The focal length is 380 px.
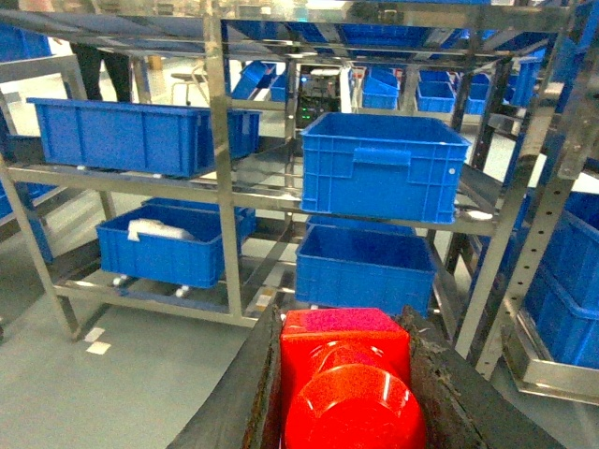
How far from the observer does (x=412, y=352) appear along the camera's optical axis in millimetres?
86

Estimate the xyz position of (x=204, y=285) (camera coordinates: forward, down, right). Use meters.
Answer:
(1.249, 0.173, -0.330)

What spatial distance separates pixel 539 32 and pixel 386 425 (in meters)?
0.812

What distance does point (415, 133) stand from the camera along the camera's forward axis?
41.17 inches

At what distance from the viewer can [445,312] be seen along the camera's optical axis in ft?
4.039

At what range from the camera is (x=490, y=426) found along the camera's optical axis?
0.200 feet

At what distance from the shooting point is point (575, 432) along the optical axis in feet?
3.818

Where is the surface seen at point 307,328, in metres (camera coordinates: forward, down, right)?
(0.089, 0.023, 0.001)

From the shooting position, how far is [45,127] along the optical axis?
1030 mm

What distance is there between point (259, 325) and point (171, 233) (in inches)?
47.89

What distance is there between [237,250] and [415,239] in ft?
2.216

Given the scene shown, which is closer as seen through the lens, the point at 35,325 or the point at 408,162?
the point at 408,162

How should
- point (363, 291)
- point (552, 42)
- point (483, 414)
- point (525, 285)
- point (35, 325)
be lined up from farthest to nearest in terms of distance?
point (35, 325), point (363, 291), point (525, 285), point (552, 42), point (483, 414)

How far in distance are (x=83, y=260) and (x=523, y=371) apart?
145.3cm

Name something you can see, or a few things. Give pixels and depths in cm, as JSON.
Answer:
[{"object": "shelf", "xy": [217, 159], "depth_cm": 88.7}, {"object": "red block", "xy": [345, 379], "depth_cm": 7.1}]

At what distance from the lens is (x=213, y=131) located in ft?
2.812

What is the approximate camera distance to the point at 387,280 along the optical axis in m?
1.113

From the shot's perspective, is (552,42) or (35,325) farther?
(35,325)
